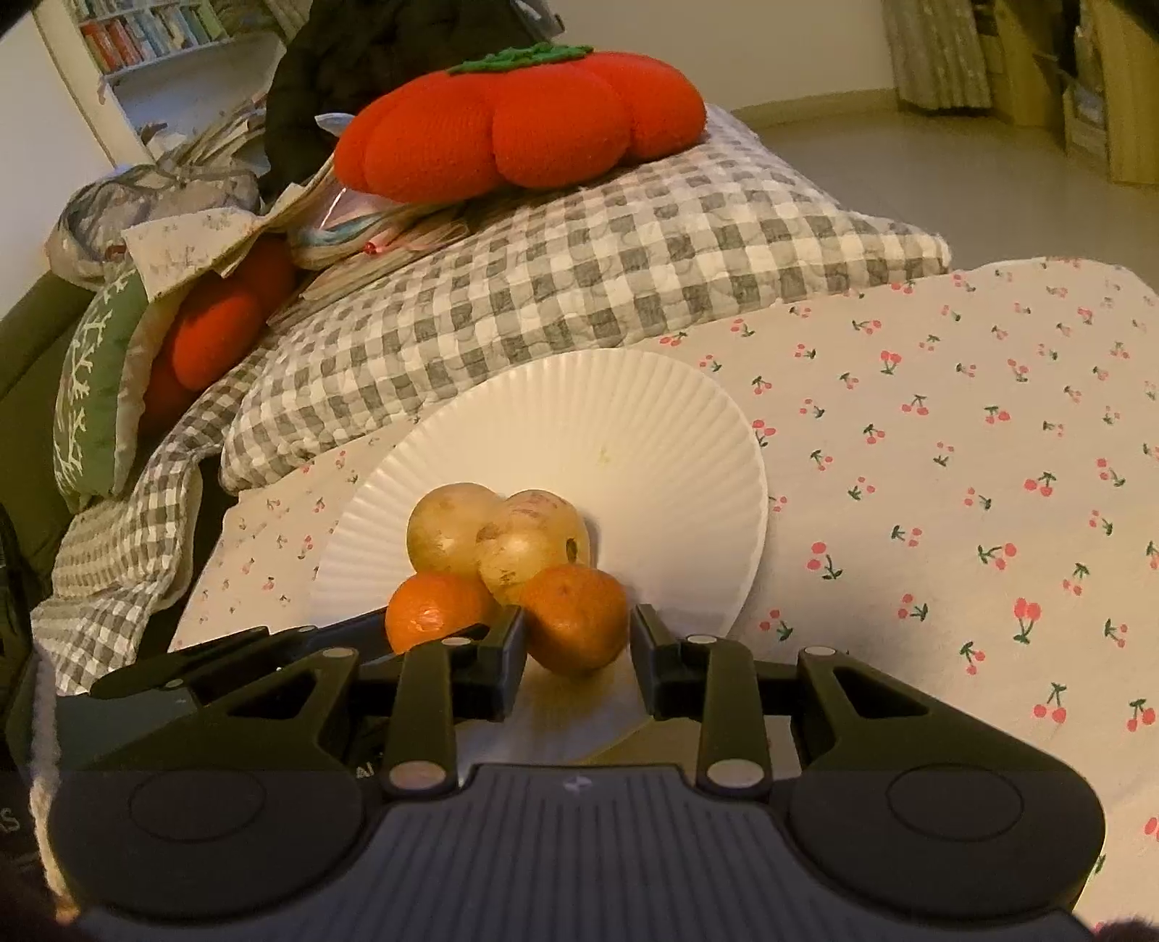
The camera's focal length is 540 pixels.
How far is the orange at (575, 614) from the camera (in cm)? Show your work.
Real span ≈ 3.5 cm
Opposite edges: (567, 564), (585, 673)
Span in pixels = √((585 - 567)² + (673 - 564)²) = 110 px
Depth = focal length · real span / span in pixels = 540 · 3.5 / 110 = 17.2 cm
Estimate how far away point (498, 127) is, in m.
0.34
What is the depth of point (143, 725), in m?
0.12
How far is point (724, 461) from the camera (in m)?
0.19
